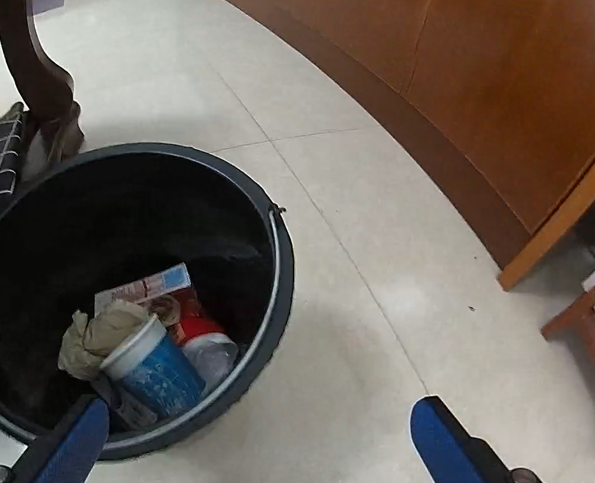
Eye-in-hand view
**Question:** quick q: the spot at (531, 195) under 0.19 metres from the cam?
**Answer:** No.

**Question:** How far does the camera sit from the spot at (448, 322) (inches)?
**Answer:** About 19.9 inches.

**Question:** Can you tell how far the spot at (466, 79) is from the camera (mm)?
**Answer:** About 530 millimetres.

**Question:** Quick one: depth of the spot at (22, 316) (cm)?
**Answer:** About 24.3 centimetres.

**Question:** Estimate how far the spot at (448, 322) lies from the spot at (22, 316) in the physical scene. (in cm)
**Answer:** About 53.9 centimetres.

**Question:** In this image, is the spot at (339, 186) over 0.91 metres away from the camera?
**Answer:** No.

